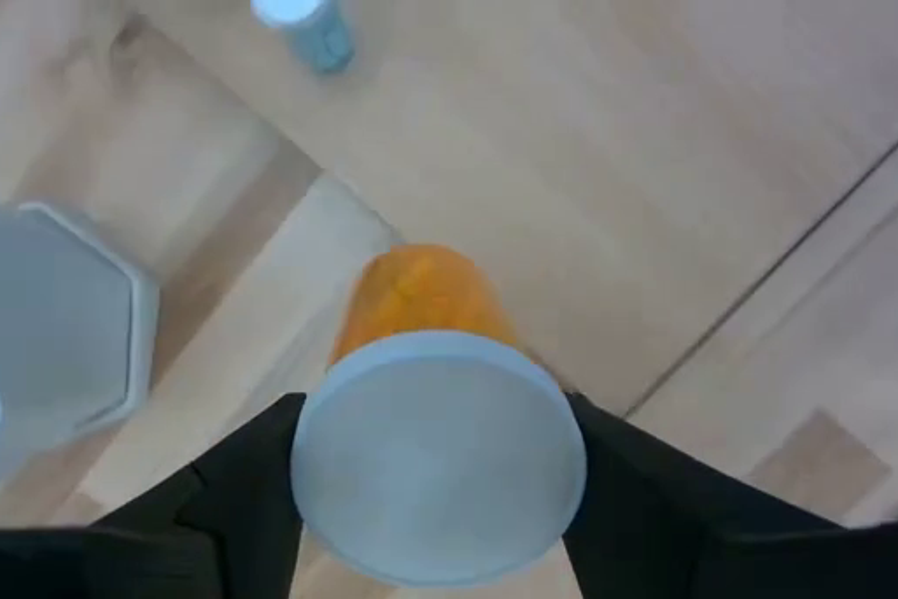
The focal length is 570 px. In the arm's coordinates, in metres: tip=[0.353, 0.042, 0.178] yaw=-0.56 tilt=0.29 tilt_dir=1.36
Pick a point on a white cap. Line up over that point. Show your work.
White cap: at (441, 463)
Going straight down, the gripper lands at: (420, 419)
Gap right in the picture ~ 0.004 m
Gap up in the picture ~ 0.000 m
Picture right, in the arm's axes = (cos(yaw), sin(yaw)) = (cos(-0.56), sin(-0.56)) = (0.847, -0.531)
Picture up, in the arm's axes = (-sin(yaw), cos(yaw)) = (0.531, 0.847)
Move = gap right * picture right + gap up * picture up = 0.004 * (0.847, -0.531) + 0.000 * (0.531, 0.847) = (0.003, -0.002) m
New position = tip + move = (0.353, 0.042) + (0.003, -0.002) = (0.356, 0.040) m
Distance to move = sqrt(0.003**2 + (-0.002)**2) = 0.004 m
Lined up before the move (within 0.02 m)? 0.004 < 0.02, so yes
